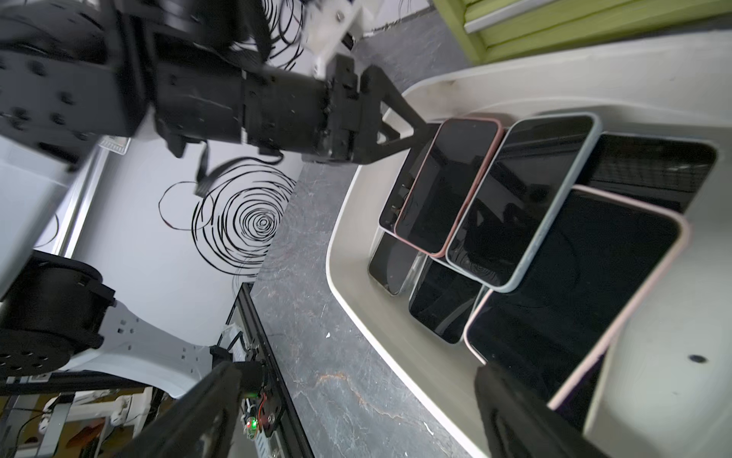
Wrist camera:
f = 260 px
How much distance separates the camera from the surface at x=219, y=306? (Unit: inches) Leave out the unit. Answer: 30.7
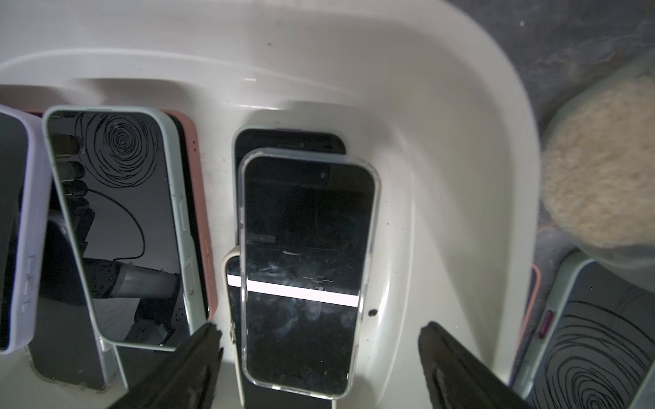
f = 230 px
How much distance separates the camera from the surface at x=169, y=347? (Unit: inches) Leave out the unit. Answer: 6.4
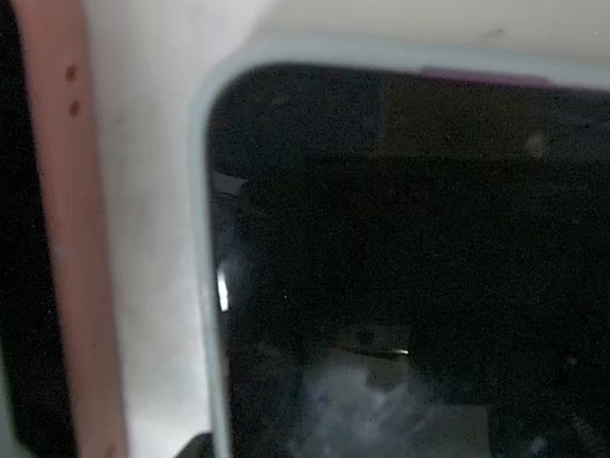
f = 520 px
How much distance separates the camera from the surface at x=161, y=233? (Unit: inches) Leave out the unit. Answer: 3.6
